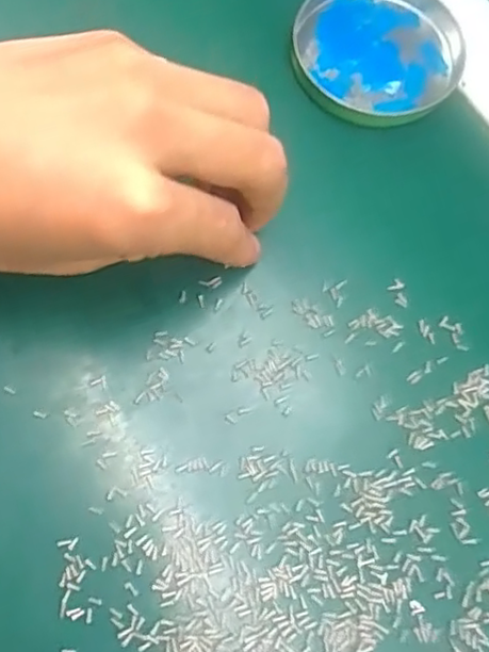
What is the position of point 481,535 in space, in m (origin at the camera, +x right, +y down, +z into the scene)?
(0.074, 0.067, 0.238)

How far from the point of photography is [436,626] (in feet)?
0.750

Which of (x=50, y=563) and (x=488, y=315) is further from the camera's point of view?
(x=488, y=315)

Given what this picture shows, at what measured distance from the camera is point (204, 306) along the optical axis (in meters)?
0.246

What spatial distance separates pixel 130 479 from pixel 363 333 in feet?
0.314

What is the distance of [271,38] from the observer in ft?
0.932

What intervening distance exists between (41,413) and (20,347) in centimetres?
2.4

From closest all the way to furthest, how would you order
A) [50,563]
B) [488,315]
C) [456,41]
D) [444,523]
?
[50,563] < [444,523] < [488,315] < [456,41]

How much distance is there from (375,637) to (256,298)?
0.374ft

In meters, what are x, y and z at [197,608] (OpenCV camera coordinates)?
(-0.015, 0.087, 0.217)

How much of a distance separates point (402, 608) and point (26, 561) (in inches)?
4.65

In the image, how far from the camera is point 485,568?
236mm

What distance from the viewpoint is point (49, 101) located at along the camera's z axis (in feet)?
0.563

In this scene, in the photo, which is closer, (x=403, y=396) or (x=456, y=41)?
(x=403, y=396)

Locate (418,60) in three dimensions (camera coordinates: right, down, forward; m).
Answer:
(0.069, -0.108, 0.291)

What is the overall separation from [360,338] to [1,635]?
5.99 inches

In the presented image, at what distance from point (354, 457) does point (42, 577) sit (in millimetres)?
108

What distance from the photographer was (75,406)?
0.230 meters

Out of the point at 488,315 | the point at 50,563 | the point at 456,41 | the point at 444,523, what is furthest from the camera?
the point at 456,41

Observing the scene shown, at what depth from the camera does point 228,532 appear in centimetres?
22.5

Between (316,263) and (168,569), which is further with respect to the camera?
(316,263)

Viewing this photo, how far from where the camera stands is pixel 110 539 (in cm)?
21.9

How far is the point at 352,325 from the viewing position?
254 mm
